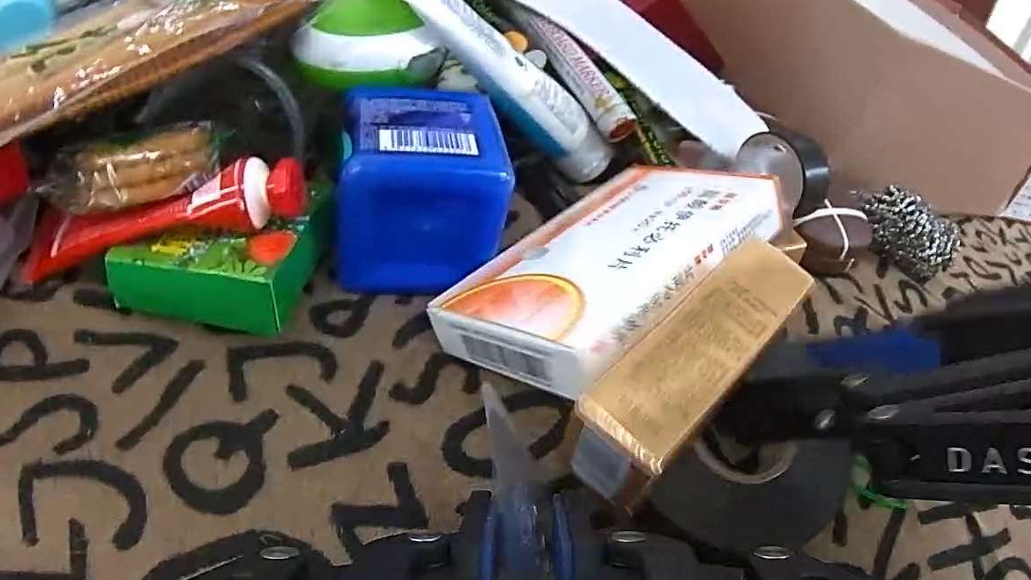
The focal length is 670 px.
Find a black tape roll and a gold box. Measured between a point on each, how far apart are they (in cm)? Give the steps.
Black tape roll: pixel (753, 481), depth ~ 18.9 cm
Gold box: pixel (691, 369), depth ~ 15.8 cm
Offset across the image ~ 4.5 cm
Depth offset = 18.9 - 15.8 = 3.1 cm
Distance = sqrt(offset across the image**2 + depth offset**2) = sqrt(4.5**2 + 3.1**2) = 5.5 cm
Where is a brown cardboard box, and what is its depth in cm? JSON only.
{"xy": [847, 38], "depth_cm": 28.8}
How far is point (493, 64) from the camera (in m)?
0.240
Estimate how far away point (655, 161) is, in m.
0.282
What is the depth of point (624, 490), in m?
0.155
